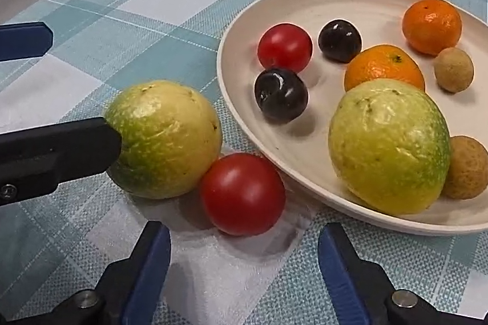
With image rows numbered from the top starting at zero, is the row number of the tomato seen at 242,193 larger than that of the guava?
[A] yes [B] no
[A] yes

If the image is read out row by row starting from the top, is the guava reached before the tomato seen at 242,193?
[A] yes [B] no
[A] yes

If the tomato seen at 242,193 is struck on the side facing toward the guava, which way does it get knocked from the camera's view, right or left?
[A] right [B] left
[A] right

